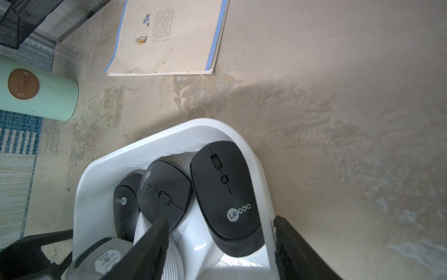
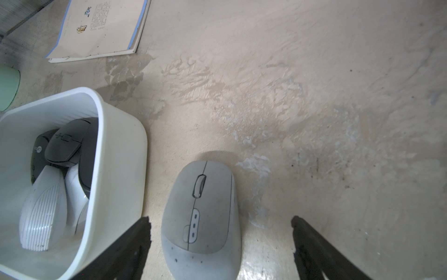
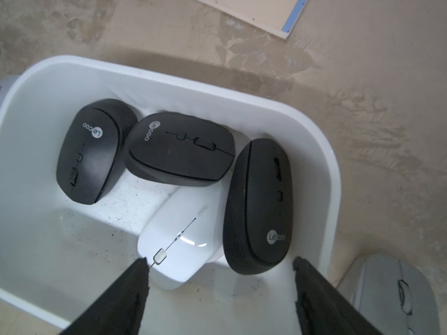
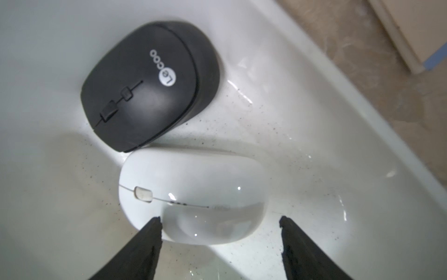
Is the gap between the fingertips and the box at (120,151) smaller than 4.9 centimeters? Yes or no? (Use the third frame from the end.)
No.
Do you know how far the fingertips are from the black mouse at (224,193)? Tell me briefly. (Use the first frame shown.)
Something like 3.7 centimeters.
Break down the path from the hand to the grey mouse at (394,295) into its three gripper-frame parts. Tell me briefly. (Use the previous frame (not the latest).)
12.5 centimeters to the right, 5.4 centimeters down and 2.2 centimeters forward, gripper frame.
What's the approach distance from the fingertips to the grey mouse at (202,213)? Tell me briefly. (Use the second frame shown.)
2.4 centimeters in the pointing direction.
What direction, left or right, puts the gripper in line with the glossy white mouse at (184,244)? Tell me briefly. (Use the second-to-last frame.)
Left, that's it.
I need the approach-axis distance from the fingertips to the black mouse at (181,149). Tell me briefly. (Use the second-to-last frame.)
Roughly 7.6 centimeters.
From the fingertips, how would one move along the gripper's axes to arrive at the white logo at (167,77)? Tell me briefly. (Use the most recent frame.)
The fingertips need to go 3.3 centimeters to the left, 7.6 centimeters up and 3.7 centimeters forward.
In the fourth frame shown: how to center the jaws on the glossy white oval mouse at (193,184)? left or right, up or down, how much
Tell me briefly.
About 1.8 centimeters to the left and 1.7 centimeters up.
